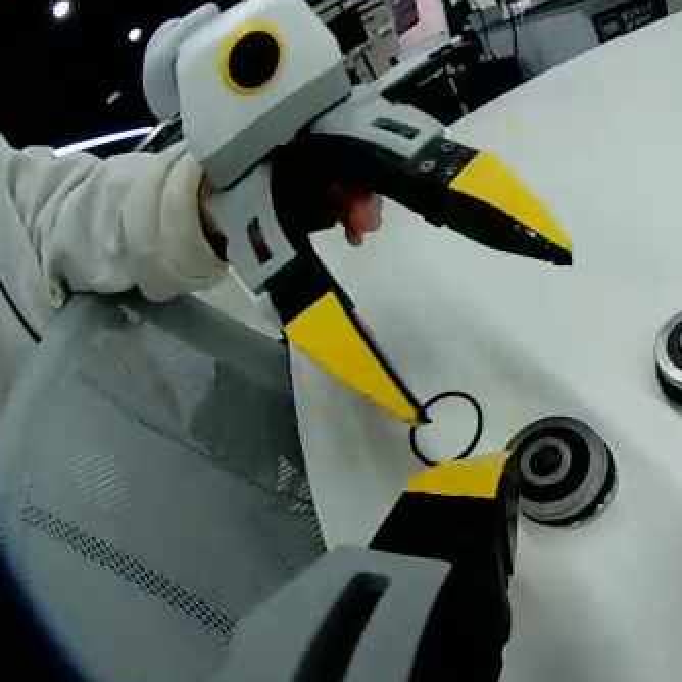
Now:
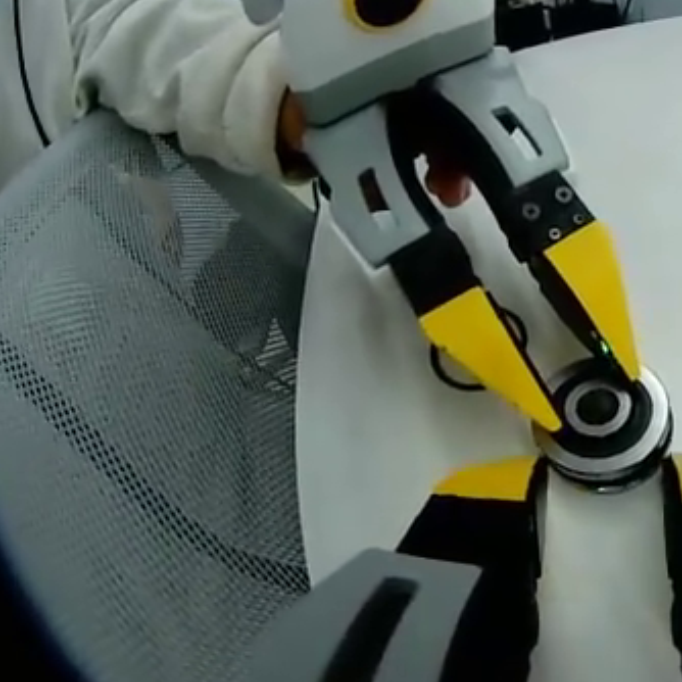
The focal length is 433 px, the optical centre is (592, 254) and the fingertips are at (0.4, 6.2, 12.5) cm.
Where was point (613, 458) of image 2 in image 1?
[564, 500]
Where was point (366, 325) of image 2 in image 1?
[363, 438]
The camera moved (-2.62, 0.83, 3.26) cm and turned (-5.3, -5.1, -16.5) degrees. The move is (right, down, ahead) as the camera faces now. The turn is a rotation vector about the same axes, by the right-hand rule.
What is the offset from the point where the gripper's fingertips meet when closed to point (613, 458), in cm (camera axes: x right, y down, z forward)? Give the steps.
Match in image 1: (564, 500)
Lens distortion: too large to triangulate
Estimated depth ≈ 11.0 cm
Right of the camera ≈ 0.6 cm
Down from the camera ≈ 5.6 cm
From the fingertips = (right, down, depth) − fingertips = (0.6, 5.6, 11.0) − (0.4, 6.2, 12.5) = (0.2, -0.6, -1.5) cm
Between the fingers? yes
